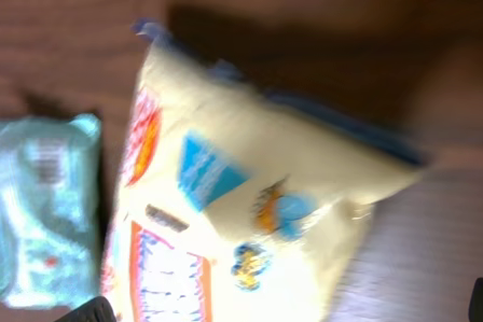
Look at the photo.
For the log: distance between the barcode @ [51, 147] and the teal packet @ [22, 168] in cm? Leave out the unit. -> 1.8
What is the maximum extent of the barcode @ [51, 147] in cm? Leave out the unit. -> 2.5
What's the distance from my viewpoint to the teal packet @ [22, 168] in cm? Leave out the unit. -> 18.5
